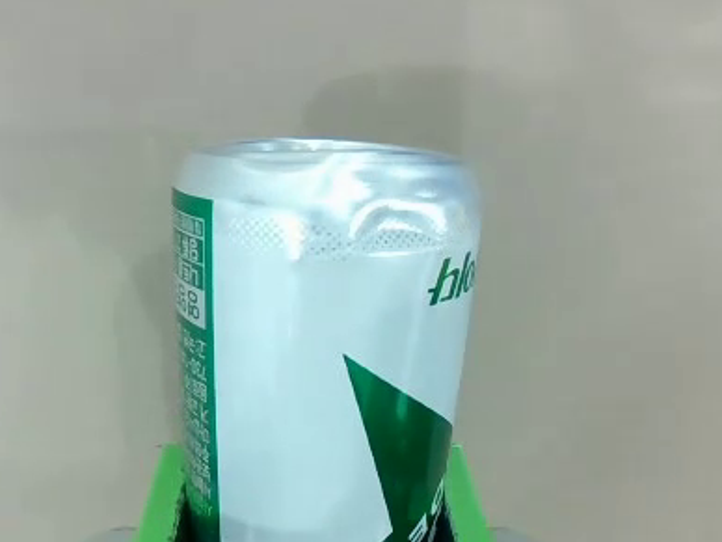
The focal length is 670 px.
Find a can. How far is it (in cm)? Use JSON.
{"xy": [328, 252], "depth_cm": 9.4}
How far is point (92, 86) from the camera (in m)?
0.161
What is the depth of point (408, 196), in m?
0.095
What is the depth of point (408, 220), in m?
0.096
